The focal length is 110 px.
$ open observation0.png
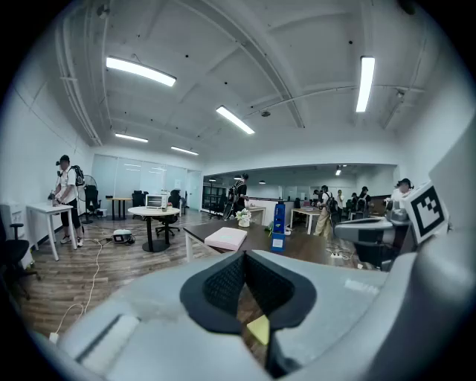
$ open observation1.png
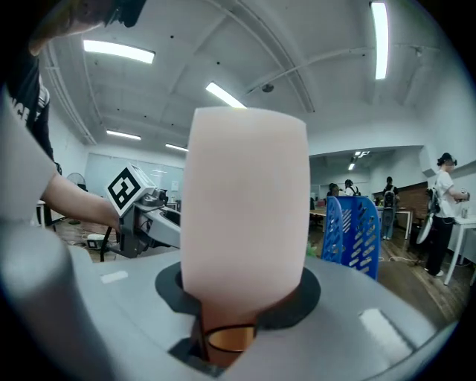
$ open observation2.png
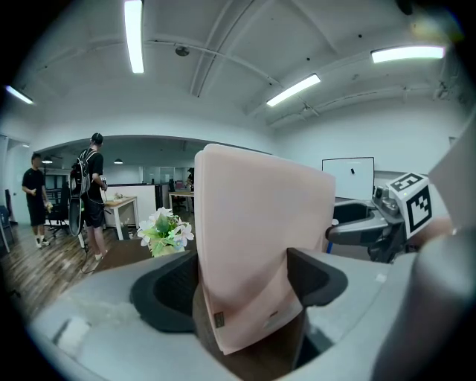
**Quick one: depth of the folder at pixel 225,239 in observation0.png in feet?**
2.4

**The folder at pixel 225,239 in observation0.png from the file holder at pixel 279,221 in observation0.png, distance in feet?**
1.5

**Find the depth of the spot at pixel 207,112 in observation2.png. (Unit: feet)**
7.8

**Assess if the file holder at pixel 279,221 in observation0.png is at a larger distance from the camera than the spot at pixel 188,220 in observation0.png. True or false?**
False.

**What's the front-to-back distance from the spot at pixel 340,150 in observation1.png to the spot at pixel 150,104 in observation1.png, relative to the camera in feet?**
1.3

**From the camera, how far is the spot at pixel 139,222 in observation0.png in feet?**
9.2

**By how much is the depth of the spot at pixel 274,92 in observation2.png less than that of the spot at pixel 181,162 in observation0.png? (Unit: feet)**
10.0

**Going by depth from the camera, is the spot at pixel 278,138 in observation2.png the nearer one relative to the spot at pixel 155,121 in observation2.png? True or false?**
False.

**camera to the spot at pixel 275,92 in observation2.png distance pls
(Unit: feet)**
6.5

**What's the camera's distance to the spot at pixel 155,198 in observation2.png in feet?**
6.8

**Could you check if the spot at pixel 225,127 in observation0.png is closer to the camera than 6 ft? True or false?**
False.

